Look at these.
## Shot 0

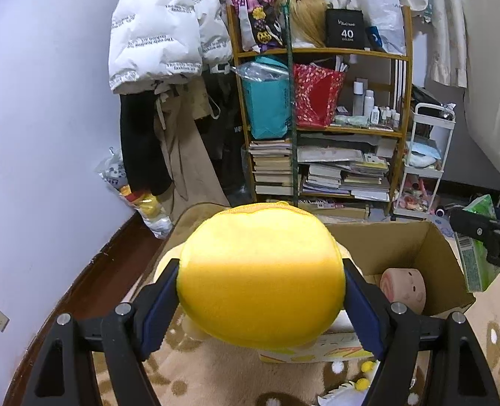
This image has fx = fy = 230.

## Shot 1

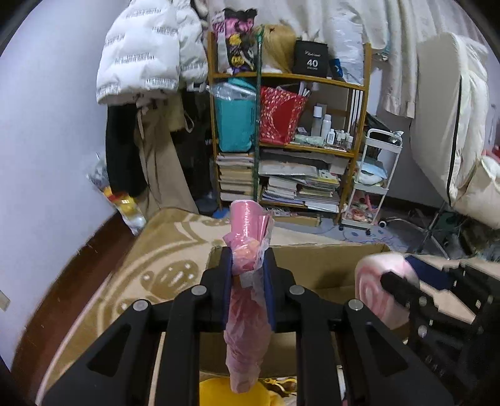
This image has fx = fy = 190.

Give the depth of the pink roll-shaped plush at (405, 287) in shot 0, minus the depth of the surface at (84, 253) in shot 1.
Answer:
-53.0 cm
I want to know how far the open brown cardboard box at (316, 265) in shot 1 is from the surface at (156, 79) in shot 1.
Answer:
64.5 cm
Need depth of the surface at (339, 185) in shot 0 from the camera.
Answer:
99.3 cm
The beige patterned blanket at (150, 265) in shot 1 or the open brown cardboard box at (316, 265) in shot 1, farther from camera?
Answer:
the beige patterned blanket
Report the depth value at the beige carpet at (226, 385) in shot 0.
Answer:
21.6 cm
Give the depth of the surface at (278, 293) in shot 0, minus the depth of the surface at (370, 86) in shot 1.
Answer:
-68.6 cm
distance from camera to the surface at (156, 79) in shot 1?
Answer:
46.1 cm
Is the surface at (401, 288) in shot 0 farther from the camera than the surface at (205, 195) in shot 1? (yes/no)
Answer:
no
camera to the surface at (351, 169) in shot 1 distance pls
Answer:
83.0 cm
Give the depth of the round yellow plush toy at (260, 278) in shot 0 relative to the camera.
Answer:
9.4 cm
